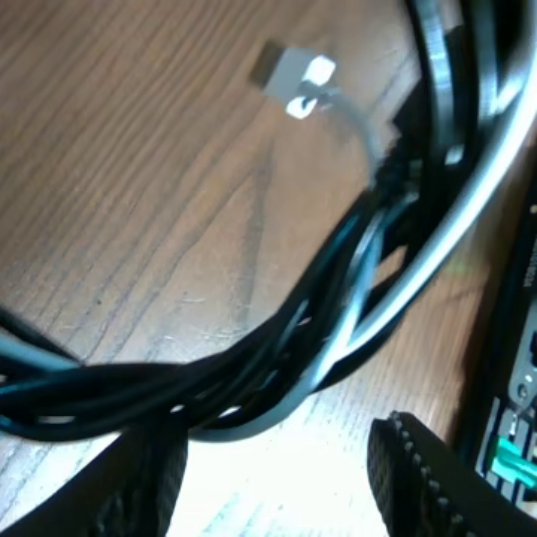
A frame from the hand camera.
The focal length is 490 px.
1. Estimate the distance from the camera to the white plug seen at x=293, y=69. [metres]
0.254 m.
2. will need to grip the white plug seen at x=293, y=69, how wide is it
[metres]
0.033 m.
